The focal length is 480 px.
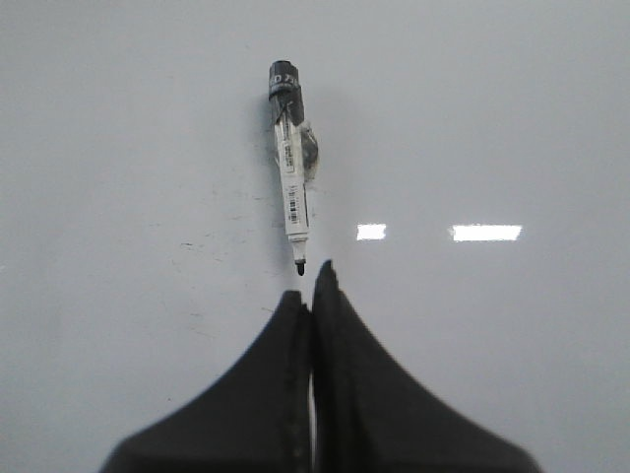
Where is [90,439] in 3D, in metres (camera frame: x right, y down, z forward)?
(-0.144, 0.143, 0.311)

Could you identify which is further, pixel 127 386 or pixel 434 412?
pixel 127 386

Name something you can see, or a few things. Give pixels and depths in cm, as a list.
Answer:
- marker [292,172]: 30.4 cm

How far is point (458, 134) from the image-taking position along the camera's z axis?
33.1 cm

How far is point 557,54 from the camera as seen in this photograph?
13.24 inches

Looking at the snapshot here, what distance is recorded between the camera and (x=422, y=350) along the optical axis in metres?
0.31

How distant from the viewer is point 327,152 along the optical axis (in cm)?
33.1

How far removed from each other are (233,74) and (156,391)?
21.9 centimetres

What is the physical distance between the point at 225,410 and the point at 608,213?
1.081 ft

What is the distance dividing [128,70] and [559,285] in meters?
0.33

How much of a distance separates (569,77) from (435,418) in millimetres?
332

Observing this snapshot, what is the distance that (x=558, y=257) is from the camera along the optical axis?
0.32 meters

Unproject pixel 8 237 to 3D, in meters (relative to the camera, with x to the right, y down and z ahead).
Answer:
(-0.207, 0.016, 0.328)

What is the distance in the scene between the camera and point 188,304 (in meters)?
0.32

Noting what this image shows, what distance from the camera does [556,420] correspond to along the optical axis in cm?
30.7

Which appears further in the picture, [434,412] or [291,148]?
[291,148]

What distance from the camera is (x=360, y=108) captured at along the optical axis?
33.5cm

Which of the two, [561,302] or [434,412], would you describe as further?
[561,302]
